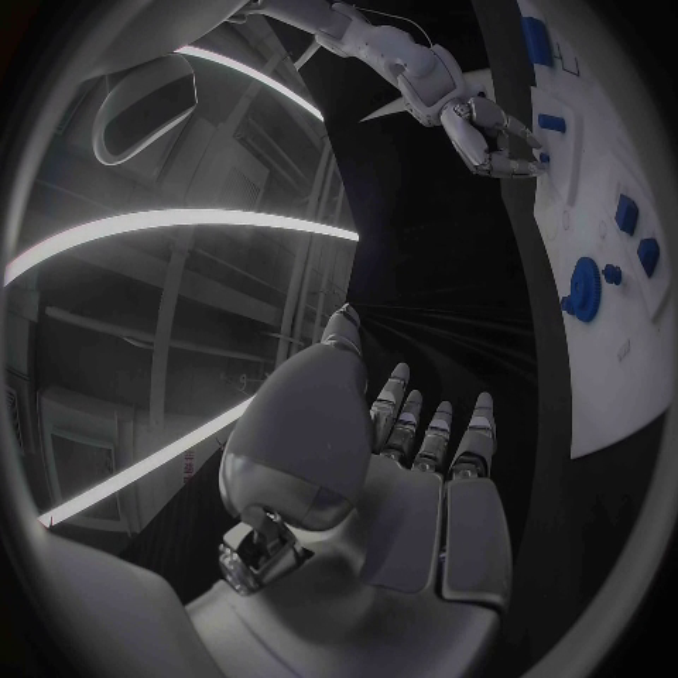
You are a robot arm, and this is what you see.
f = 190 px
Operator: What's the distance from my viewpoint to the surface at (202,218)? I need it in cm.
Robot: 102.4
